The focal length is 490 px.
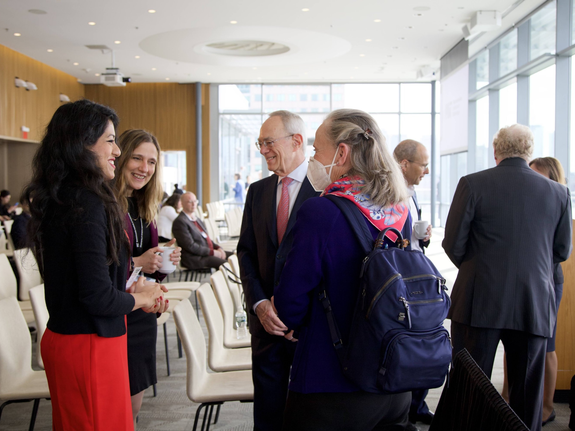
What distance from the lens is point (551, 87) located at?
8.18m

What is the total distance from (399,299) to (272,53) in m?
12.8

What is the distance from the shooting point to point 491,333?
2.49 meters

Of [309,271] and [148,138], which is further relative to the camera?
[148,138]

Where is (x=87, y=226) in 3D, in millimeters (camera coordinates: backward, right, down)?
(-1531, -614, 35)

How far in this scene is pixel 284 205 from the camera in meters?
2.26

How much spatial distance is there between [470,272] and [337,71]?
1278 centimetres

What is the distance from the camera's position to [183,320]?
2.65 meters

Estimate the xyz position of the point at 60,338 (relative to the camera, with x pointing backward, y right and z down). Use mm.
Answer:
(-1615, -733, 399)

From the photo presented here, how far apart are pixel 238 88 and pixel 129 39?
579 cm

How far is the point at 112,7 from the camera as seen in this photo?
9023mm

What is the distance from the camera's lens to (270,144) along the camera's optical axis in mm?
2332

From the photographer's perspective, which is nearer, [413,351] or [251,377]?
[413,351]

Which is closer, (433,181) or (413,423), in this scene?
(413,423)

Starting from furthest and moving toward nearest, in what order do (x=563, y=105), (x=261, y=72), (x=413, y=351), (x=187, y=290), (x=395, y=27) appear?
(x=261, y=72)
(x=395, y=27)
(x=563, y=105)
(x=187, y=290)
(x=413, y=351)

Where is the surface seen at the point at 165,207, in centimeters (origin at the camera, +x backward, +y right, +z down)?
(-692, -169, -11)

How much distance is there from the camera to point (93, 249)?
1534mm

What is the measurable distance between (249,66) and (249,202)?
39.6ft

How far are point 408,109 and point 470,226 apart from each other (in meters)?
14.3

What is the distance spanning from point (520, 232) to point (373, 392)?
1462mm

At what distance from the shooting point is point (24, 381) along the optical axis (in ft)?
8.90

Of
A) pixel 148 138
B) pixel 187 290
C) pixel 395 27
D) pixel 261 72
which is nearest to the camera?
pixel 148 138

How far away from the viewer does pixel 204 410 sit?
325 centimetres
